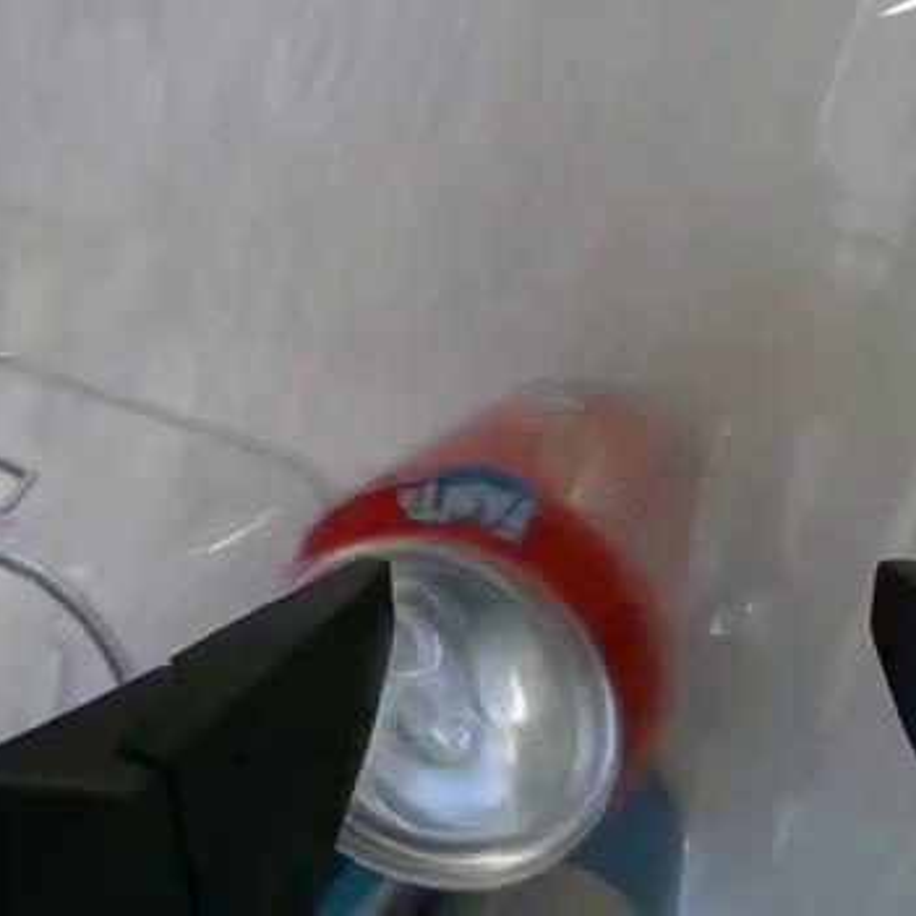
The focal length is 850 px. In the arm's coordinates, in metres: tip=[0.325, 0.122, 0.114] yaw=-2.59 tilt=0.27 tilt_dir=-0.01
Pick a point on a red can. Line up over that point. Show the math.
Red can: at (502, 627)
Spot straight below the gripper: (714, 434)
Offset right in the picture ≈ -0.019 m
Offset up in the picture ≈ -0.005 m
Picture right, in the arm's axes = (cos(yaw), sin(yaw)) = (cos(-2.59), sin(-2.59)) = (-0.852, -0.524)
Picture up, in the arm's axes = (-sin(yaw), cos(yaw)) = (0.524, -0.852)
Move = offset right * picture right + offset up * picture up = -0.019 * (-0.852, -0.524) + (-0.005) * (0.524, -0.852) = (0.014, 0.014) m
Target = tip + move = (0.325, 0.122) + (0.014, 0.014) = (0.339, 0.136) m
Distance to move = sqrt(0.014^2 + 0.014^2) = 0.01980 m
Lined up before moving (within 0.02 m)? 0.01980 < 0.02, so yes
